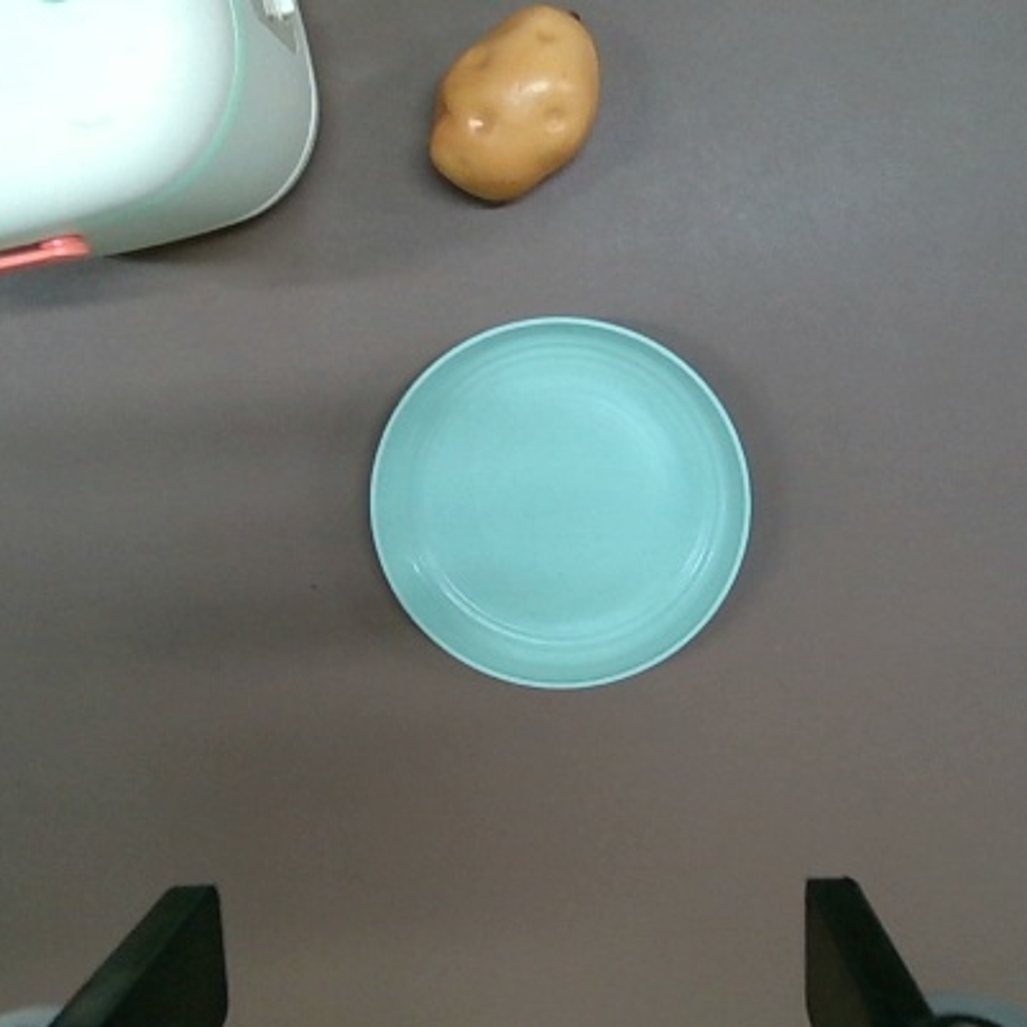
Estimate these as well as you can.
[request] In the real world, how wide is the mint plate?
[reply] 8.0 inches
